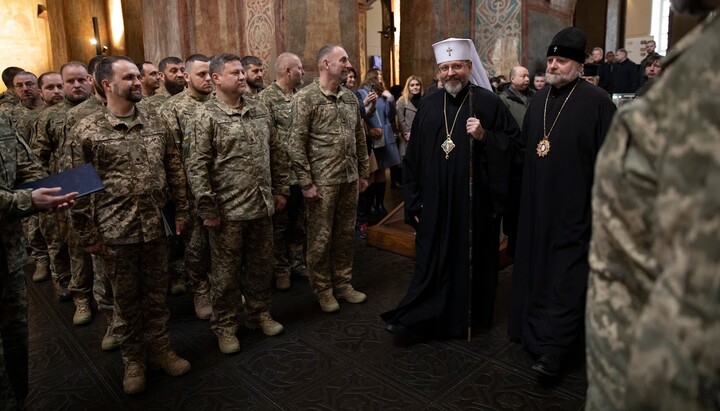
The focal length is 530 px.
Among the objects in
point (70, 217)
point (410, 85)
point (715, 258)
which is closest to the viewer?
point (715, 258)

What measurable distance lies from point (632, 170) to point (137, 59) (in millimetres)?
18400

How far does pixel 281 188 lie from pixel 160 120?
1.09 m

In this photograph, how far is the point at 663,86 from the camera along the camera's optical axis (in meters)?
0.88

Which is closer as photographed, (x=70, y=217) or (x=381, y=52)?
(x=70, y=217)

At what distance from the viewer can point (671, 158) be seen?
2.68ft

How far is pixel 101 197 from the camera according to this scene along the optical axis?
3.22 metres

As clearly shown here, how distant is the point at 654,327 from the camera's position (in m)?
0.82

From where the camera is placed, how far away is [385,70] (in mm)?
20891

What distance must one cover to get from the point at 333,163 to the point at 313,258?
0.82 metres

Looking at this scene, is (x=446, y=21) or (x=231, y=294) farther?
(x=446, y=21)

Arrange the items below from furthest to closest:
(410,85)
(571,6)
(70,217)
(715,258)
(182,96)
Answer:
(571,6) → (410,85) → (182,96) → (70,217) → (715,258)

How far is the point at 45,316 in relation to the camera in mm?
4648

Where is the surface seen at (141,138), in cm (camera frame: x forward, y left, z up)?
(324, 134, 41)

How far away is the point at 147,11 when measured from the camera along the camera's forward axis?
30.0 feet

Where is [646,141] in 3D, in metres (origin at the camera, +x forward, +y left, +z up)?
(0.93, -0.50, 0.11)

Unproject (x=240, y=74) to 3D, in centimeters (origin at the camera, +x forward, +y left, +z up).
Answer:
(374, 84, 92)

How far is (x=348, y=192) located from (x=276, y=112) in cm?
122

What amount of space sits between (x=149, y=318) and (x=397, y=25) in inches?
694

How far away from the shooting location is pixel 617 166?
101 cm

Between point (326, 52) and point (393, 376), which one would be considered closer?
point (393, 376)

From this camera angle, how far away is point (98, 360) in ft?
12.5

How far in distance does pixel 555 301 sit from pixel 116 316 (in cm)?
278
